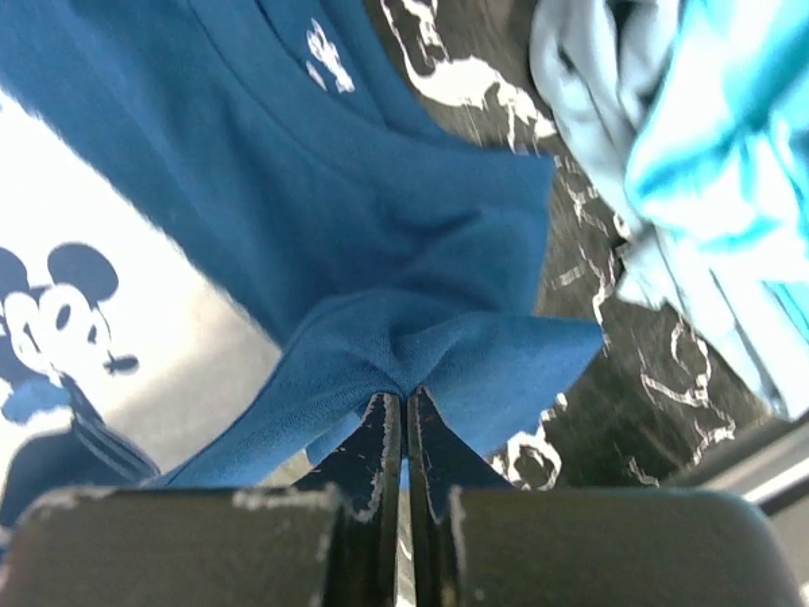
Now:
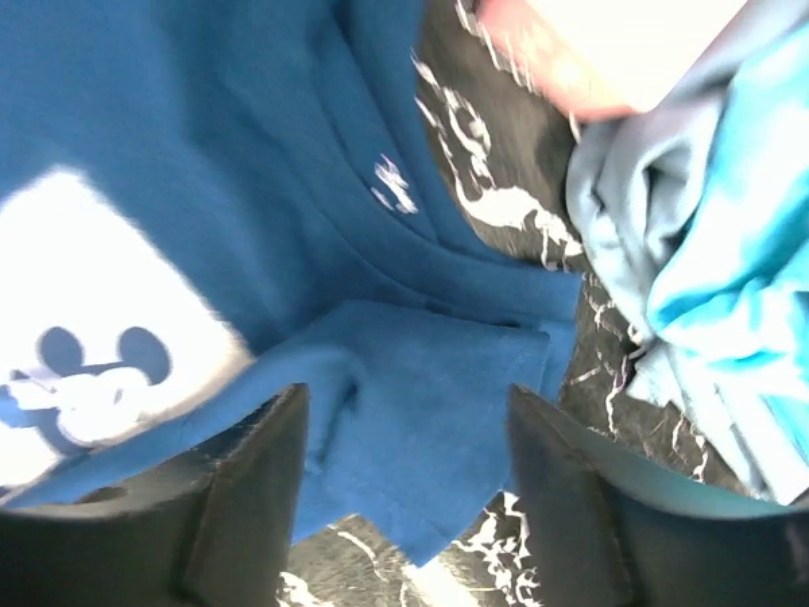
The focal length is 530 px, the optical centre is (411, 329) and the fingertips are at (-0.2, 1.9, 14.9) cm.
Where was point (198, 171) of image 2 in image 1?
[94, 45]
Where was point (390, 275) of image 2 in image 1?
[337, 170]
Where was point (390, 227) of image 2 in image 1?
[329, 110]
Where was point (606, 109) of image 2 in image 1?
out of view
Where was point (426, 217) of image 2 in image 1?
[369, 96]
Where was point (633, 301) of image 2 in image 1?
[615, 184]
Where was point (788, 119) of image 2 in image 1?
out of view
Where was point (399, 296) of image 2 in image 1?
[349, 193]
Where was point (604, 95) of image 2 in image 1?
out of view
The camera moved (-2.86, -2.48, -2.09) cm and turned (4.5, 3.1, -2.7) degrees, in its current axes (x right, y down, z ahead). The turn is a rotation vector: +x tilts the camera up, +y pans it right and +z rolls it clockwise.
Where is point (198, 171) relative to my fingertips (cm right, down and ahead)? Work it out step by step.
Same point in image 1: (94, 45)
Lens distortion: small
With the camera's turn undone = (94, 45) rotated by (-4.5, -3.1, 2.7) degrees = (80, 73)
Shift in x = 80 - 198 = -118 px
Pixels from centre = 80 - 411 = -331 px
Depth = (focal length * move right - pixels from centre * move ahead) / shift = (530 * (-2.86) - (-331) * (-2.09)) / (-118) = (-1515.8 - 691.79) / (-118) = -2207.59 / (-118) = 18.7 cm
Right of the camera = (x - centre x) * depth / focal length = (198 - 411) * 18.7 / 530 = -7.5 cm
Down from the camera = (y - centre y) * depth / focal length = (171 - 329) * 18.7 / 530 = -5.6 cm
Offset = (right, down, depth) - fingertips = (-7.5, -5.6, 18.7) - (-0.2, 1.9, 14.9) = (-7.3, -7.5, 3.8) cm
Between the fingers? no
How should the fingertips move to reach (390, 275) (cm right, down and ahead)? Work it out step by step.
Same point in image 1: (337, 170)
Lens distortion: small
With the camera's turn undone = (337, 170) rotated by (-4.5, -3.1, 2.7) degrees = (316, 209)
Shift in x = 316 - 390 = -74 px
Pixels from centre = 316 - 411 = -95 px
Depth = (focal length * move right - pixels from centre * move ahead) / shift = (530 * (-2.86) - (-95) * (-2.09)) / (-74) = (-1515.8 - 198.55) / (-74) = -1714.35 / (-74) = 23.2 cm
Right of the camera = (x - centre x) * depth / focal length = (390 - 411) * 23.2 / 530 = -0.9 cm
Down from the camera = (y - centre y) * depth / focal length = (275 - 329) * 23.2 / 530 = -2.4 cm
Offset = (right, down, depth) - fingertips = (-0.9, -2.4, 23.2) - (-0.2, 1.9, 14.9) = (-0.7, -4.3, 8.3) cm
Between the fingers? no
